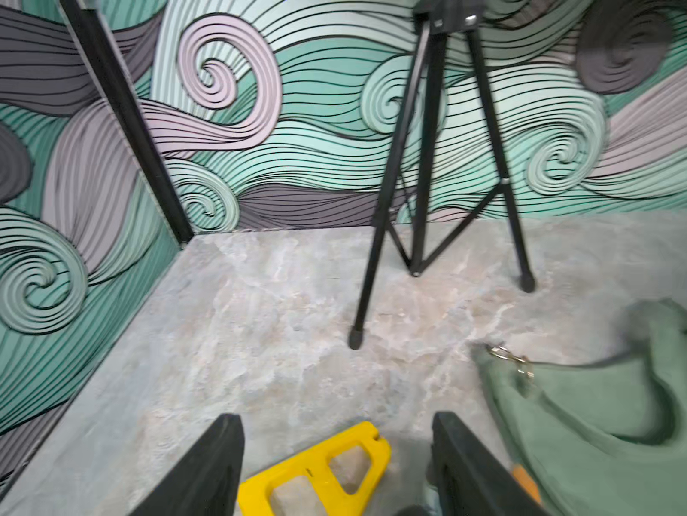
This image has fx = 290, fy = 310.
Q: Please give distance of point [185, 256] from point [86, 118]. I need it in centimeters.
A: Close to 23.4 cm.
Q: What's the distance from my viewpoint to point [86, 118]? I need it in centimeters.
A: The camera is 41.1 cm from point [86, 118].
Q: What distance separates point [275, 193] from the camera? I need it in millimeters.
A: I'd say 558 mm.
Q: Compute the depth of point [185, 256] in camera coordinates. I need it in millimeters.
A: I'd say 530 mm.
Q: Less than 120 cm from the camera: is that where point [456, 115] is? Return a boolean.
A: True
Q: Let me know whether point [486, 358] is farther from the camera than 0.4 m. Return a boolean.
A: False
